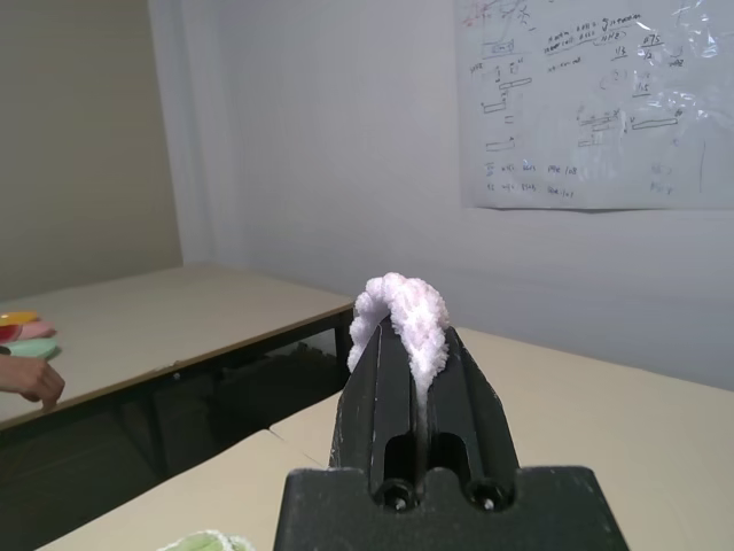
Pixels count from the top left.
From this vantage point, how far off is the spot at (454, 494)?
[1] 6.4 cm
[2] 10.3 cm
[1]
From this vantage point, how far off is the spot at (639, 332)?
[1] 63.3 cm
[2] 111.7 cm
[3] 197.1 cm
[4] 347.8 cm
[2]
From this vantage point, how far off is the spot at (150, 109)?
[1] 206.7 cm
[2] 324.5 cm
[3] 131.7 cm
[1]
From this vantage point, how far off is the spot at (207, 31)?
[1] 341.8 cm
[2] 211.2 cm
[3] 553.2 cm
[2]
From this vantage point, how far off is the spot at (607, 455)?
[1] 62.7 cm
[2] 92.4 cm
[1]
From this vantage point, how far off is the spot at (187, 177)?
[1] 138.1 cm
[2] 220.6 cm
[2]
